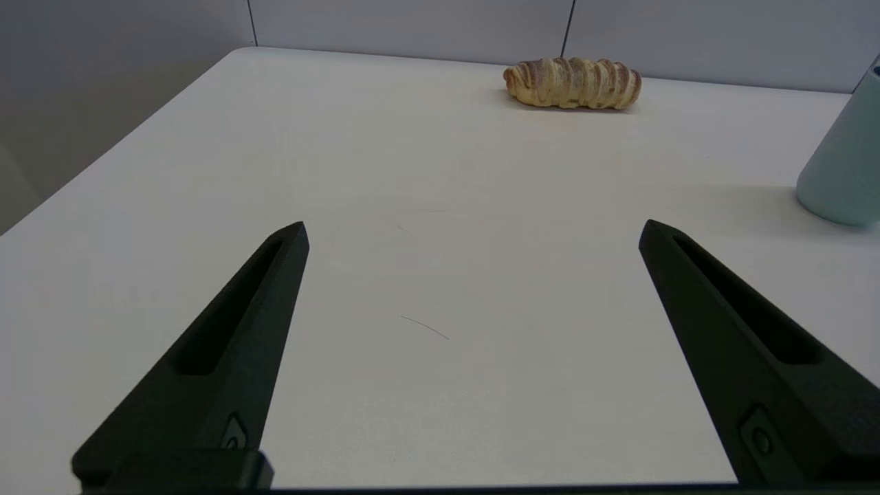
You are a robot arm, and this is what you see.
**Question:** how wide would u say the bread at (573, 83) is
Answer in mm.
**Answer:** 54 millimeters.

**Question:** Could you tell me how long the bread at (573, 83) is in the real world, in mm?
**Answer:** 149 millimeters.

**Question:** What's the range from the camera to the cup at (841, 166), in mm?
**Answer:** 334 millimeters.

**Question:** Depth estimate for the bread at (573, 83), please. Answer in mm.
**Answer:** 468 millimeters.

